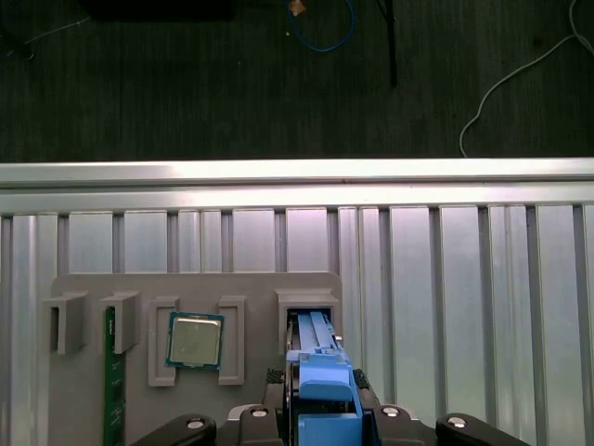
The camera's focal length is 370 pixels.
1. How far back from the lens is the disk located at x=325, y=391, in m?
0.120m
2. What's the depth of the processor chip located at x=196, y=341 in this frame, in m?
0.248m
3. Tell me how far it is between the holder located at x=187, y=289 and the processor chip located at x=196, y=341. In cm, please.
3.7cm
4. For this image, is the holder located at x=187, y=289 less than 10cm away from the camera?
no
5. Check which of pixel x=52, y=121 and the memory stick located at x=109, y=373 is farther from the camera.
pixel x=52, y=121
